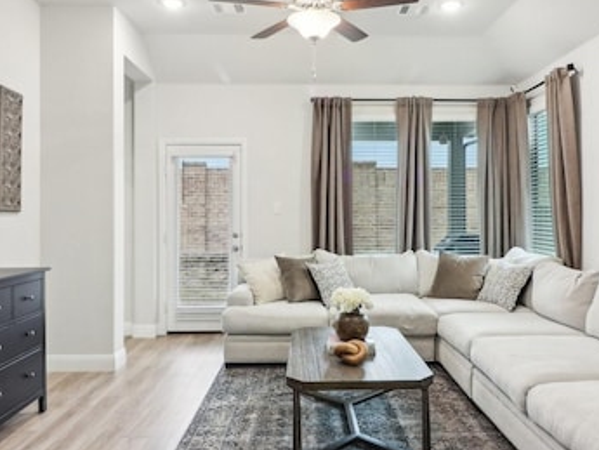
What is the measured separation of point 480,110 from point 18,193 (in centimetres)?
437

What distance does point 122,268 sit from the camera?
4.69m

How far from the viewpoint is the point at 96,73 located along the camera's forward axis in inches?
173

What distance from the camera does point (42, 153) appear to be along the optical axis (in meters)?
4.40

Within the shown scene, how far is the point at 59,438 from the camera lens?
310 centimetres

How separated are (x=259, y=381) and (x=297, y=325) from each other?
1.88 feet

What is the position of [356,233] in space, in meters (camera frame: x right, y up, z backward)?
(0.64, -0.09, -5.71)

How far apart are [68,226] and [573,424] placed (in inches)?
153

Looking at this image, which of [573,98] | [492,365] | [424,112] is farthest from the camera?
[424,112]

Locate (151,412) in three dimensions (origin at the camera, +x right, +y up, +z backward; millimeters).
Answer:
(-949, -1216, -3462)

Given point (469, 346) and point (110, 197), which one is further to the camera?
point (110, 197)

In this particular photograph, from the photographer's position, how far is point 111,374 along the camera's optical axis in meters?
4.33

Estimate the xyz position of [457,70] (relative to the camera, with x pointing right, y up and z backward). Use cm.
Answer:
(166, 162, -539)

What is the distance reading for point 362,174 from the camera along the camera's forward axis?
5.71 metres

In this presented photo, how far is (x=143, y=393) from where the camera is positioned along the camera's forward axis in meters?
3.84

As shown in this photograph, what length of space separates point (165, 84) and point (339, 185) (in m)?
2.14

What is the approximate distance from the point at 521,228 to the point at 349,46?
8.25ft

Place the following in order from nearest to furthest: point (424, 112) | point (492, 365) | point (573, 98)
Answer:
point (492, 365) → point (573, 98) → point (424, 112)

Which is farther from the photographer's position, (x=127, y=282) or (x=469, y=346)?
(x=127, y=282)

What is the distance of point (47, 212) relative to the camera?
441cm

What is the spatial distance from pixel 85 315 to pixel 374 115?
344cm

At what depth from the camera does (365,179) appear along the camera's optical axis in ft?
18.7
